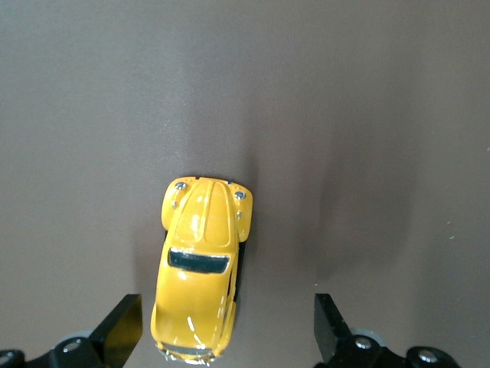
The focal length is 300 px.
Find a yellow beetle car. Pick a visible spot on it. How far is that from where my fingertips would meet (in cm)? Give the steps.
Where the fingertips would meet: at (228, 299), depth ≈ 16.4 cm
Yellow beetle car: at (199, 260), depth ≈ 14.5 cm
Ahead = object depth - fingertip depth = 14.5 - 16.4 = -1.9 cm
Right of the fingertips ≈ -1.3 cm
Down from the fingertips ≈ -2.7 cm
Distance = sqrt(ahead^2 + right^2 + down^2) = sqrt((-1.9)^2 + (-1.3)^2 + (-2.7)^2) = 3.5 cm
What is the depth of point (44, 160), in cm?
16.4
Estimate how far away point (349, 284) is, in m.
0.180
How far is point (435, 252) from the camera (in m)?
0.178
